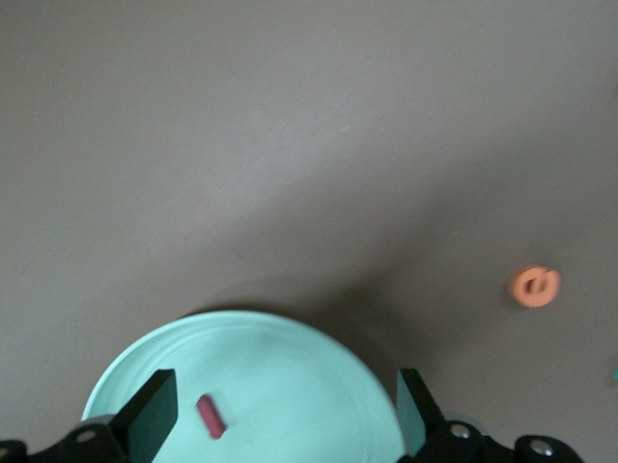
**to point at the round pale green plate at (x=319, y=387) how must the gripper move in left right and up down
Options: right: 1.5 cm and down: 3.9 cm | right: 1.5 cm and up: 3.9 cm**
right: 1.5 cm and down: 3.9 cm

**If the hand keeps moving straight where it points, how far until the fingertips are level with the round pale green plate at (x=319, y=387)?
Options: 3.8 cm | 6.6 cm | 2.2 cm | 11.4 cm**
6.6 cm

